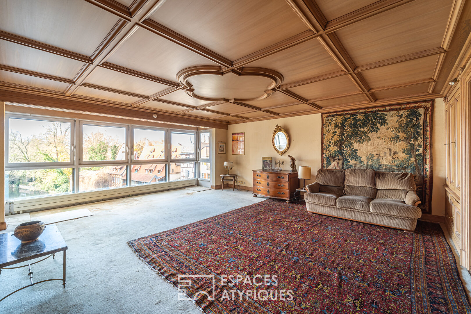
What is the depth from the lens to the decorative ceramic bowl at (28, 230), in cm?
197.0
